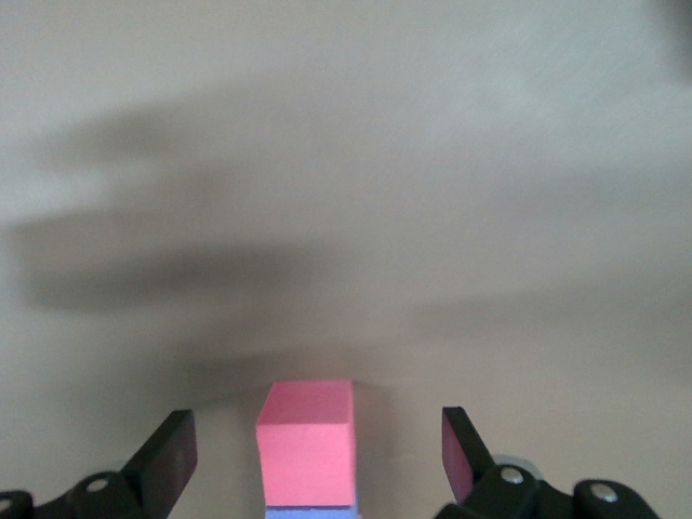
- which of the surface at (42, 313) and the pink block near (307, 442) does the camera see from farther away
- the surface at (42, 313)
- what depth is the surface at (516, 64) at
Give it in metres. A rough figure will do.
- 0.26 m
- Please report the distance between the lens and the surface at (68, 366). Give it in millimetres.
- 318 mm
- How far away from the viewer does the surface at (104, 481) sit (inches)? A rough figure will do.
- 4 in
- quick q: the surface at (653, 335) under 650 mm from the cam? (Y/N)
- Y
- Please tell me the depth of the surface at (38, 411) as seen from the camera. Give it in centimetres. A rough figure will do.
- 33 cm
